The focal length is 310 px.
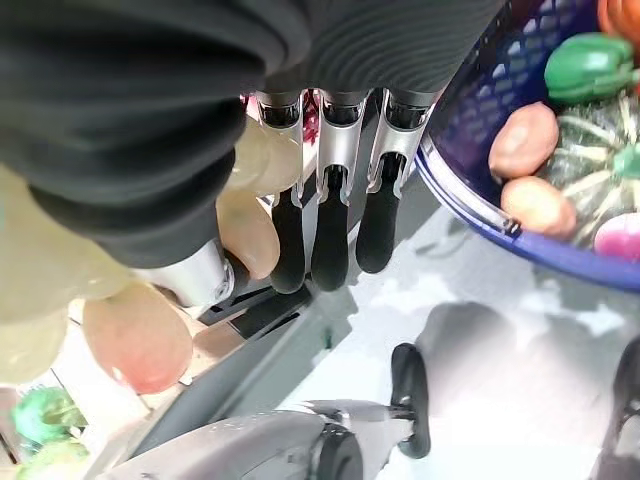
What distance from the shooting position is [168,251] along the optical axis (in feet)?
0.23

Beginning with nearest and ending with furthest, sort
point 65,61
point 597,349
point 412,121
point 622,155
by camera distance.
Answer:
point 65,61 → point 412,121 → point 622,155 → point 597,349

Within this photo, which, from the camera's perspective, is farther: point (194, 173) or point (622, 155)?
point (622, 155)

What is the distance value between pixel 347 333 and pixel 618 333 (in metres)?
0.49

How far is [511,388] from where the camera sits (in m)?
0.57

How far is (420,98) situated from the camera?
10.6cm

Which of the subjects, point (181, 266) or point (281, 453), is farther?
point (281, 453)

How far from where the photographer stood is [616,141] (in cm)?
37.9

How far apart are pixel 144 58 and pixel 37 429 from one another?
792mm

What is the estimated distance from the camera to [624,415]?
0.46m

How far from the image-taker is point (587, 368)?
1.672 ft

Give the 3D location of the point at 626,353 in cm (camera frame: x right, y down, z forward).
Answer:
(49.8, 14.8, 48.1)

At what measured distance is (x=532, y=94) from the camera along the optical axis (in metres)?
0.42

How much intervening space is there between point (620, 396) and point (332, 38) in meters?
0.68

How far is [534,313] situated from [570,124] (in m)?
0.32

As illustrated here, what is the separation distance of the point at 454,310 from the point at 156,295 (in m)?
0.67

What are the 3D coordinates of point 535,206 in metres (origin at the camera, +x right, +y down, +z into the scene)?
(0.287, -0.062, 0.390)

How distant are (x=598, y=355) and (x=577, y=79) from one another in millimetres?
414

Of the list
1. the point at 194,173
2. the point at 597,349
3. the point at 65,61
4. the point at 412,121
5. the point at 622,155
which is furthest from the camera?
the point at 597,349

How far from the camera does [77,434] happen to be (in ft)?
1.91

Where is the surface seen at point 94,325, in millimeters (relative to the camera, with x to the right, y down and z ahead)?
(-51, 17, 80)

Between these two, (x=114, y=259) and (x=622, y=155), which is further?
(x=622, y=155)

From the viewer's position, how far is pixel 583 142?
40.3 centimetres
